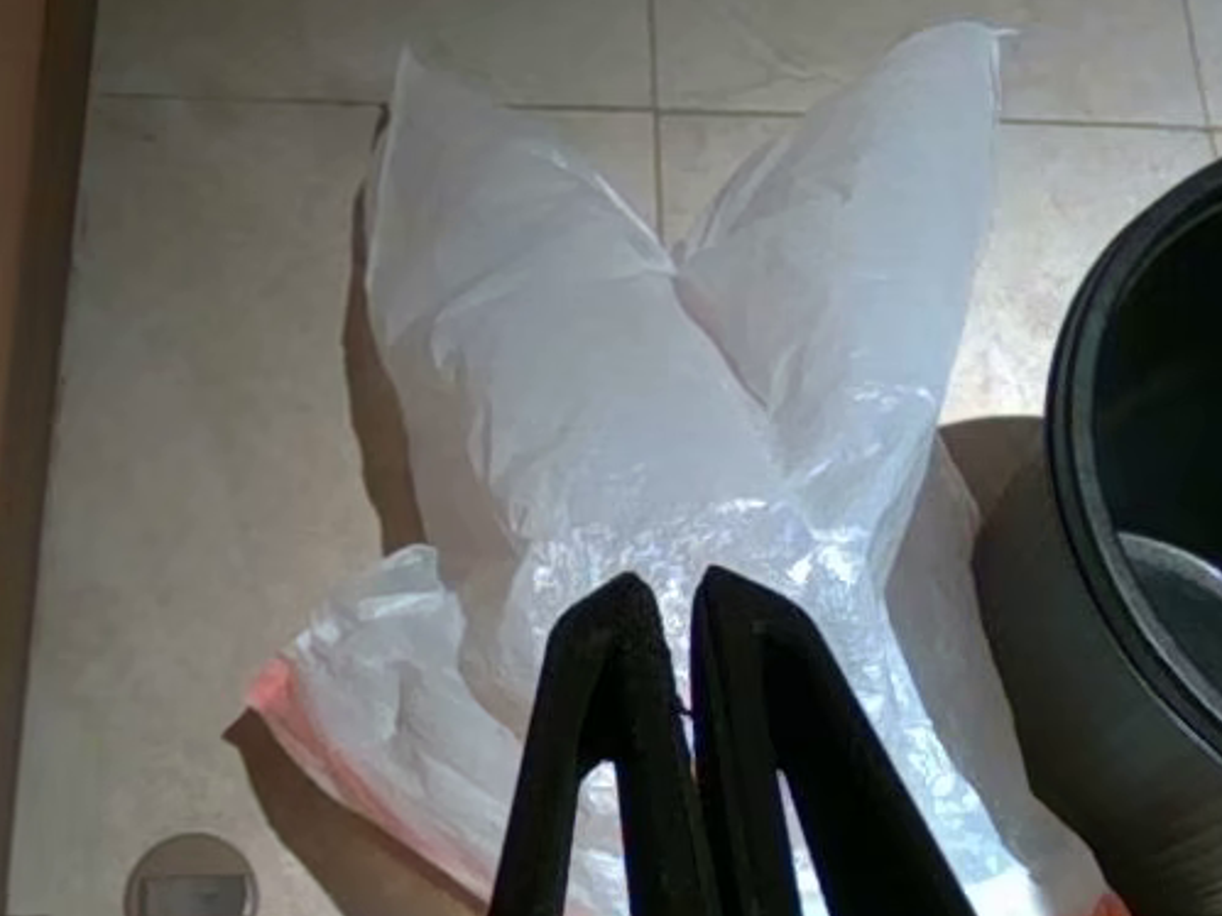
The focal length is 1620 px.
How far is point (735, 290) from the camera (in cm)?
72.3
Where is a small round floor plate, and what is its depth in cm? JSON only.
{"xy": [192, 902], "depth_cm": 76.7}
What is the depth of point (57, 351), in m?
0.86
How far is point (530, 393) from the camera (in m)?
0.62
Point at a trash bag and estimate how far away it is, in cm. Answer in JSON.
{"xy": [669, 400], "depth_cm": 62.3}
